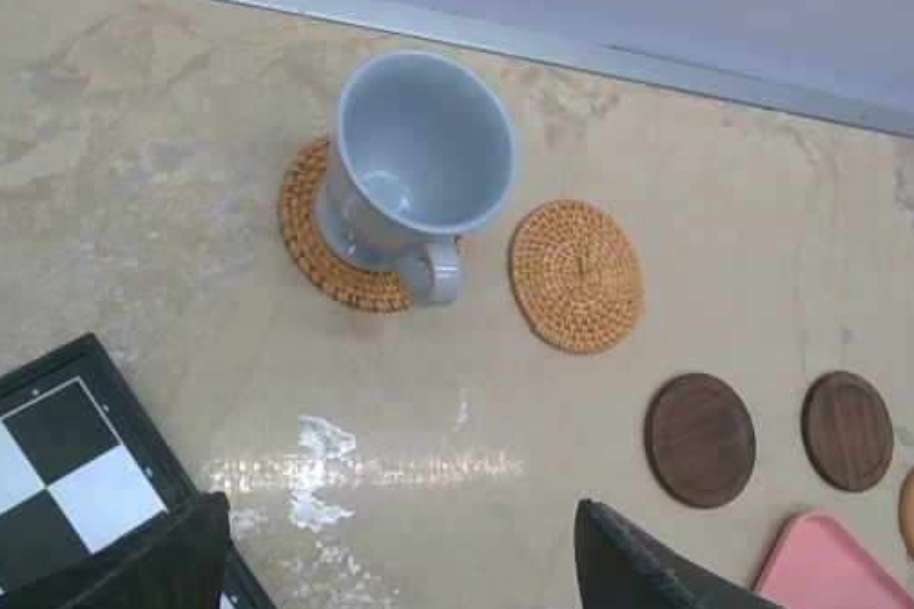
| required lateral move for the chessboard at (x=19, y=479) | Left |
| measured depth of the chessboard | 30.2 cm |
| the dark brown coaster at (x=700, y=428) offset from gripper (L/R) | 18.3 cm to the right |
